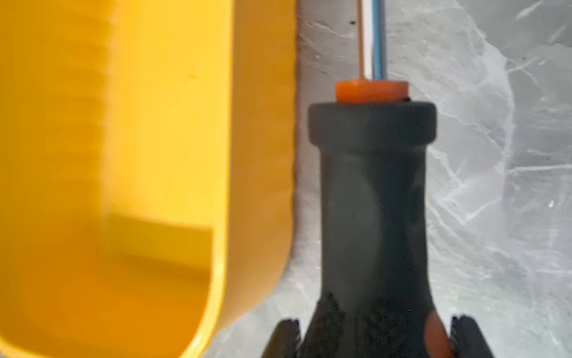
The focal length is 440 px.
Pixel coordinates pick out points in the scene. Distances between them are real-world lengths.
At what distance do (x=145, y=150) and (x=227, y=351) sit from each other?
4.56 inches

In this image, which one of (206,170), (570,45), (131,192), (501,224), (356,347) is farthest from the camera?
(131,192)

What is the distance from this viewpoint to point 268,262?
8.30 inches

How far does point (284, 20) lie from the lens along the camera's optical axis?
21.0 centimetres

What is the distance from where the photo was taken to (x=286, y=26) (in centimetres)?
21.4

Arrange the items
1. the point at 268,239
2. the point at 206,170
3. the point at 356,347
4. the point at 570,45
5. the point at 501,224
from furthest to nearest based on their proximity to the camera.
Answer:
the point at 206,170 > the point at 268,239 > the point at 501,224 > the point at 570,45 > the point at 356,347

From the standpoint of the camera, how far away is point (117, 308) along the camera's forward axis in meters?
0.268

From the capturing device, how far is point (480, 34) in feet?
0.576

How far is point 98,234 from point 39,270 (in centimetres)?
3.4

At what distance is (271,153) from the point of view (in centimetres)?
20.6

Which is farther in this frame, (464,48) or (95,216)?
(95,216)

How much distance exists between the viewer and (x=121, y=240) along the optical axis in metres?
0.304

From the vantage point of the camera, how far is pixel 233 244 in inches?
7.03

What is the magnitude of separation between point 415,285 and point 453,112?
0.423 ft

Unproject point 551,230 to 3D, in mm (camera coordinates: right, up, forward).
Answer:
(107, -21, 167)

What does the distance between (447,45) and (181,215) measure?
0.173 metres

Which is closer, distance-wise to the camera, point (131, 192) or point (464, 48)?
point (464, 48)

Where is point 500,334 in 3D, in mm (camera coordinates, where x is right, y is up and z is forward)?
(89, -61, 183)

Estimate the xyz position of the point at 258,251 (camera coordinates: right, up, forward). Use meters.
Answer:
(-0.010, -0.027, 0.200)

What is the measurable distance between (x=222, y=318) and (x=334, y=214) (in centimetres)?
11.7

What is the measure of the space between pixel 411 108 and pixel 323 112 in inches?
0.61

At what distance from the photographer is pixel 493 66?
17.4 centimetres

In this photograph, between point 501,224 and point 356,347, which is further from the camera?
point 501,224
